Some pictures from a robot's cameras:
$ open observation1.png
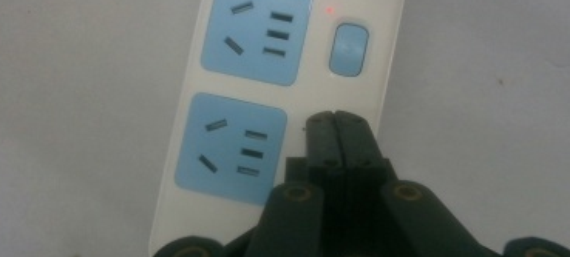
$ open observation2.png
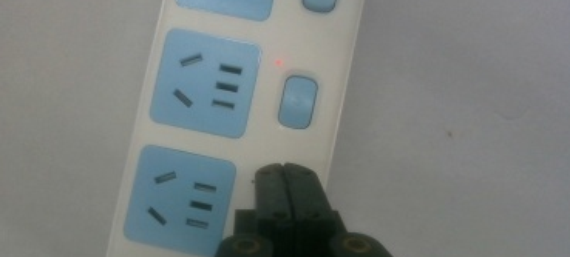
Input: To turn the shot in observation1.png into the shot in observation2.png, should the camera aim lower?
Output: no
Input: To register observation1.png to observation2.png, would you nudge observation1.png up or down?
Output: down
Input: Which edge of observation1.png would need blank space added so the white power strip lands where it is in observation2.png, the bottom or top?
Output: top
